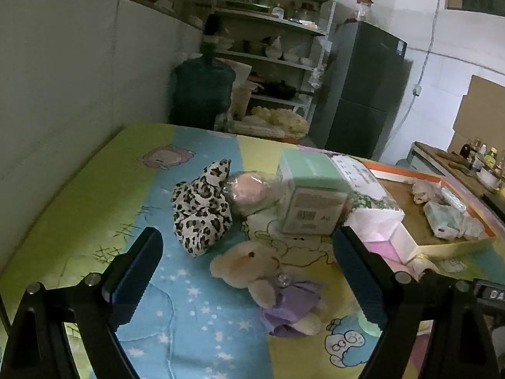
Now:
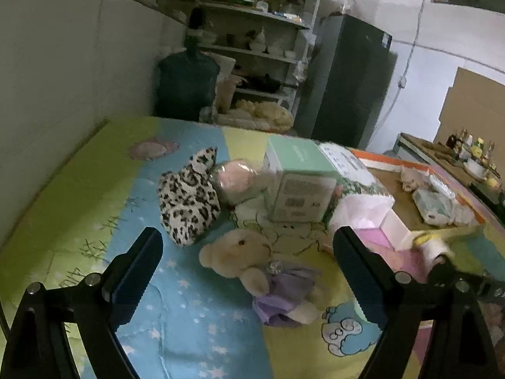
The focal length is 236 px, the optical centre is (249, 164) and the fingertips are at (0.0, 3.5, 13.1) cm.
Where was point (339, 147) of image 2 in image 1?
[351, 160]
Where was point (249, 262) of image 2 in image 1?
[258, 273]
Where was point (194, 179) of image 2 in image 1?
[207, 191]
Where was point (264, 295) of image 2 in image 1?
[271, 306]
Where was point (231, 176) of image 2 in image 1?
[244, 188]
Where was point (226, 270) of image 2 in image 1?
[235, 280]
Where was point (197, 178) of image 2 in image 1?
[211, 190]
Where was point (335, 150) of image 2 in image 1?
[347, 163]
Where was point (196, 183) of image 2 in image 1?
[209, 195]
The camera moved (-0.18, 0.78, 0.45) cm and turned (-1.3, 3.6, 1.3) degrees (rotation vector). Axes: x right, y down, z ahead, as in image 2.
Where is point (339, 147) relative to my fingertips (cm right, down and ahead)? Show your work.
Match in image 1: (351, 160)
Lens distortion: small
Without the rotation = (351, 160) rotated by (1.3, -3.6, -1.3) degrees = (334, 153)
Shift in y = 153 - 147 = 6 px, too small to triangulate
Depth: about 33.8 cm
Right of the camera: about 13.5 cm
Down from the camera: about -2.5 cm
Offset = (right, down, depth) - fingertips = (13.5, -2.5, 33.8) - (0.0, 3.5, 13.1) = (13.5, -6.0, 20.7) cm
Is that point where the fingertips would close? no
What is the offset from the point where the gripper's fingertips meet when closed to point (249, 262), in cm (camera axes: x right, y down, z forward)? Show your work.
Match in image 1: (258, 273)
Lens distortion: small
Without the rotation = (258, 273) rotated by (1.3, -3.6, -1.3) degrees = (246, 266)
Shift in y = 266 - 262 = 4 px, too small to triangulate
Depth: about 16.7 cm
Right of the camera: about 0.0 cm
Down from the camera: about 7.4 cm
Offset = (right, down, depth) - fingertips = (0.0, 7.4, 16.7) - (0.0, 3.5, 13.1) = (0.0, 3.9, 3.6) cm
Is that point where the fingertips would close? no
